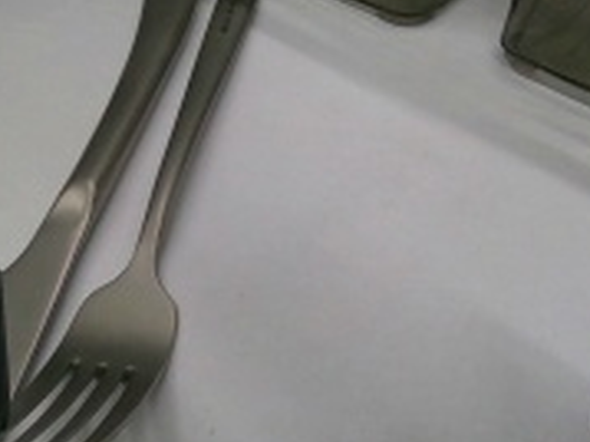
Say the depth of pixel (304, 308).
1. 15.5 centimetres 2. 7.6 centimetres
1
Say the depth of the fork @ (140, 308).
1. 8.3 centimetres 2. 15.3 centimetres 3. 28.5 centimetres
2
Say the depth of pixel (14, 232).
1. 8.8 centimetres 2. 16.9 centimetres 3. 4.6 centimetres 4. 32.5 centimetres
2
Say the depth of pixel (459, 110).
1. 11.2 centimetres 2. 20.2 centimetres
2
